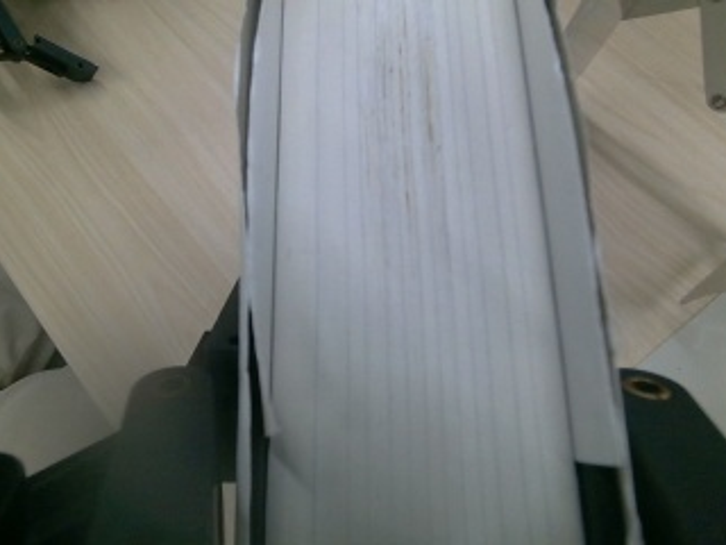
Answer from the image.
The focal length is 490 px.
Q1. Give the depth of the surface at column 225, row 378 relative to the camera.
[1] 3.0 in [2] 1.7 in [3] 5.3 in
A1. 1

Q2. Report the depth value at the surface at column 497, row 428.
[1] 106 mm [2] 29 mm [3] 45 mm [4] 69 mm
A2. 4

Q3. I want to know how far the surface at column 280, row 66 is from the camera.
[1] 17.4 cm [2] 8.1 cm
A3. 2

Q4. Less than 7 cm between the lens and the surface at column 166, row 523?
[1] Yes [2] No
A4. 1

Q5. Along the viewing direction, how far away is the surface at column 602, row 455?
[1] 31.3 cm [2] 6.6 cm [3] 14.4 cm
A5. 2

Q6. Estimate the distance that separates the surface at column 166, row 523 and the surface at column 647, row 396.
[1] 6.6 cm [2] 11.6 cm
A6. 1

